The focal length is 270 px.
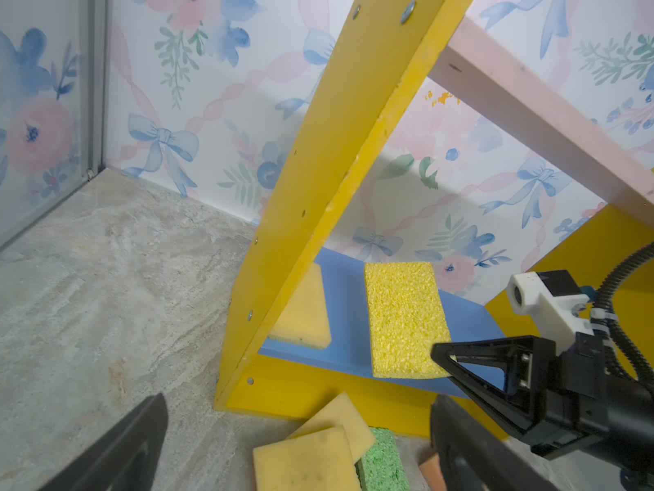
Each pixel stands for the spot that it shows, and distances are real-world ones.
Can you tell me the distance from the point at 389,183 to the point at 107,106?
24.58 inches

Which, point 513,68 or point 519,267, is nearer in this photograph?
point 513,68

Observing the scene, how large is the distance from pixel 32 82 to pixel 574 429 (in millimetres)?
697

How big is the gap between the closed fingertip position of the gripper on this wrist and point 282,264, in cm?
15.4

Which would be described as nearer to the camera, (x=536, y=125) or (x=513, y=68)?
(x=513, y=68)

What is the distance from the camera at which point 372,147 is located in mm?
165

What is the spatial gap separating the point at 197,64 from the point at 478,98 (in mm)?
502

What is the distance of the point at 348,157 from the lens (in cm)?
17.8

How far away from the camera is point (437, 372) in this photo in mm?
262

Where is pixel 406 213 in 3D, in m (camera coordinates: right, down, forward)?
(0.200, -0.076, 0.738)

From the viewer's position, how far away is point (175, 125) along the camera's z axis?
1.801 ft

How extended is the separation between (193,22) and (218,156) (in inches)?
8.71

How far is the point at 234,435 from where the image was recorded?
32.3 cm

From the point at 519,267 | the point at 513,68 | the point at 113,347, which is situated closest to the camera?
the point at 513,68

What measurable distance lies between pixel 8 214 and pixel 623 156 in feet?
2.341

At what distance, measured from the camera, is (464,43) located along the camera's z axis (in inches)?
5.66

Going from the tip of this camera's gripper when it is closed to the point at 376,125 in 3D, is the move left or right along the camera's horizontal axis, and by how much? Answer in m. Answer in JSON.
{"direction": "right", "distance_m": 0.038}

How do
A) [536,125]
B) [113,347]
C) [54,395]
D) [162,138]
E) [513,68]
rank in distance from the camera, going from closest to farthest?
[513,68] < [536,125] < [54,395] < [113,347] < [162,138]

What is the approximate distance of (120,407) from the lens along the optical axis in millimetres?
281

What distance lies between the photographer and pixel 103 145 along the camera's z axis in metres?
0.542

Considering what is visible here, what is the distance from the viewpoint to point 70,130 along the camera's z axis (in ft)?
1.547

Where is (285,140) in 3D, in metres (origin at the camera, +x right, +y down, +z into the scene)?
(-0.093, -0.214, 0.598)

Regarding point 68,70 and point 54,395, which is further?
point 68,70

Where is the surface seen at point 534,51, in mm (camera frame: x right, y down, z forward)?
(385, -341, 574)

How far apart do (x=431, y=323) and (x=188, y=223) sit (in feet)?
1.586

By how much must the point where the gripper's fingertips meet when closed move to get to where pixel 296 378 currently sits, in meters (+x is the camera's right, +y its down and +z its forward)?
(-0.037, 0.136, 0.317)

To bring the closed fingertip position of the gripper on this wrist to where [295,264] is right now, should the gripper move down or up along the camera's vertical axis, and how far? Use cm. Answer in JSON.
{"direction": "up", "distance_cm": 3.9}
